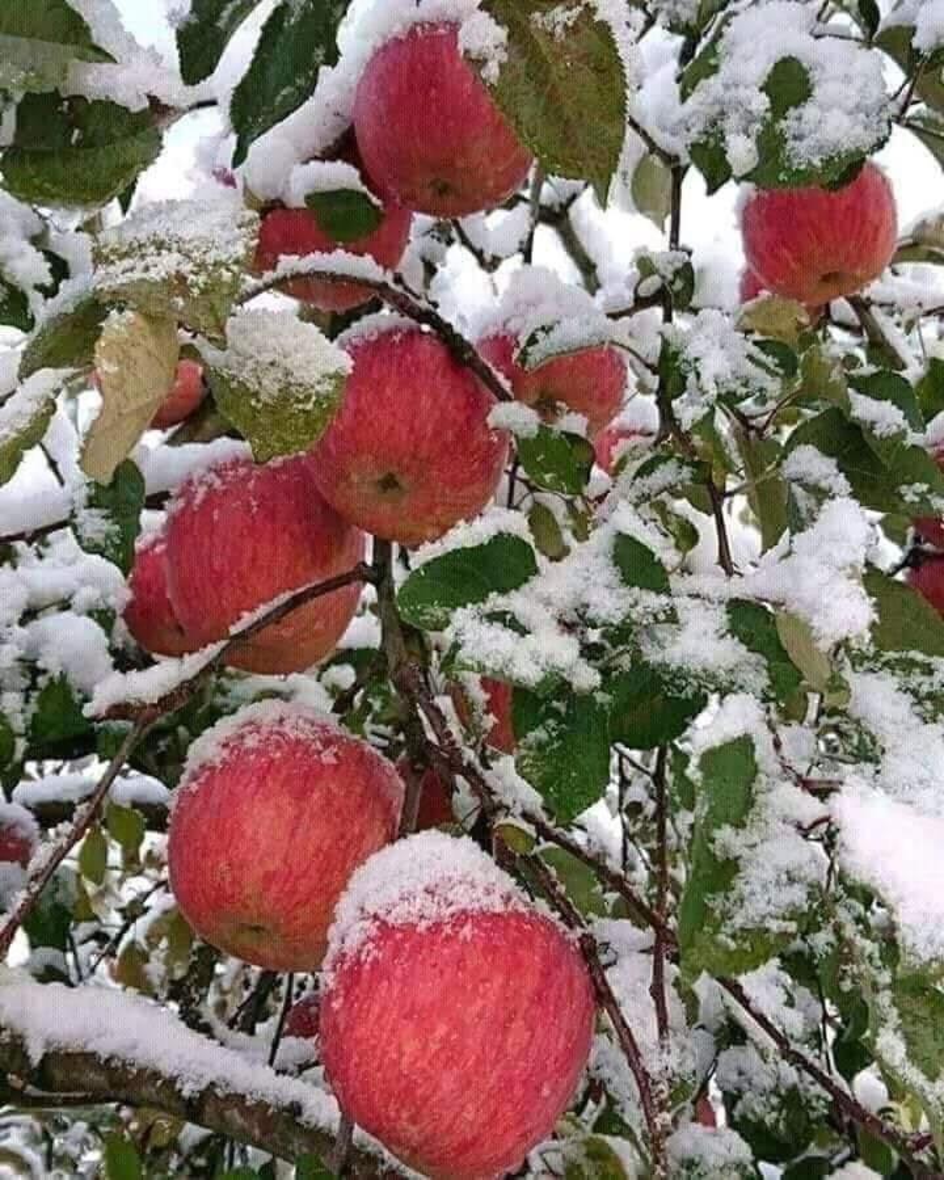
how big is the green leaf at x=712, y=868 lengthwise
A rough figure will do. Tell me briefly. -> Roughly 7 cm at its longest.
